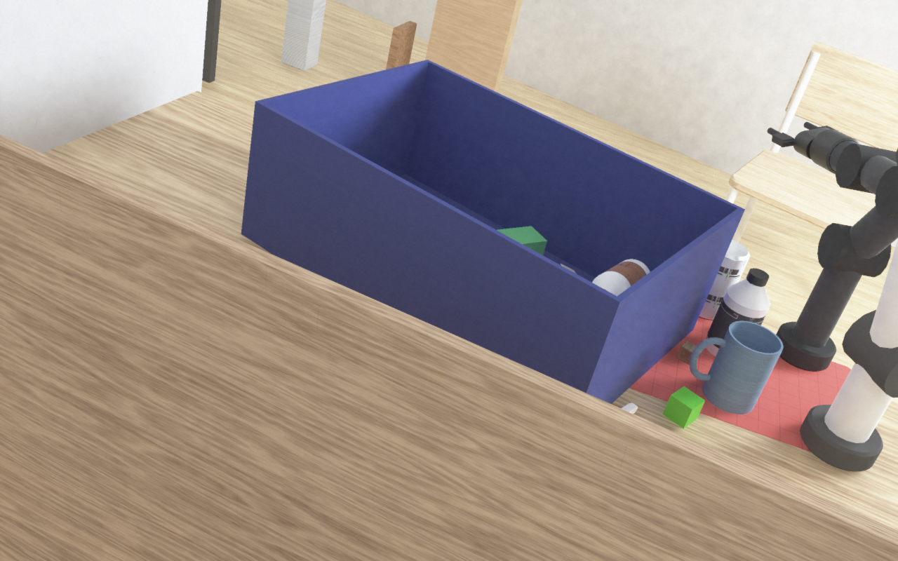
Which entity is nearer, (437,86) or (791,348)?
(791,348)

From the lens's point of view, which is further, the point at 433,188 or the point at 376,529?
the point at 433,188

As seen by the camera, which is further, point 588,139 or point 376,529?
point 588,139

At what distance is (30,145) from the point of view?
58.45 inches

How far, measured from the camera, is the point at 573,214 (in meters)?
1.532

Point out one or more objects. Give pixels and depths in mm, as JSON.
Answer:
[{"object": "cube", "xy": [685, 352], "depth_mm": 1387}, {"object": "block", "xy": [683, 407], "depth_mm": 1251}]

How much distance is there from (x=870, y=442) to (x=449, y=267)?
0.618 meters

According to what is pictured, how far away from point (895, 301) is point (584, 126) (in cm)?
330.4

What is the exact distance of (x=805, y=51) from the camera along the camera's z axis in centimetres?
387.7

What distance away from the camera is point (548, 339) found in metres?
1.146

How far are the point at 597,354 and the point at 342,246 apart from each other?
1.327 ft

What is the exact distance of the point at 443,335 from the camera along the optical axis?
3.089ft

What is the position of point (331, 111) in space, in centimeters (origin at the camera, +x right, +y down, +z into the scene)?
(-18.3, -26.2, 145.7)

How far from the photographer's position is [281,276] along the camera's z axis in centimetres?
98.1

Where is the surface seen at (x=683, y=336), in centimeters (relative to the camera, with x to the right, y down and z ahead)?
(36.2, 8.7, 144.5)

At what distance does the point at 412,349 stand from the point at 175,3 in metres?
1.027

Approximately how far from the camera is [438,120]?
1.633m

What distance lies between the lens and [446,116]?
162.0 centimetres
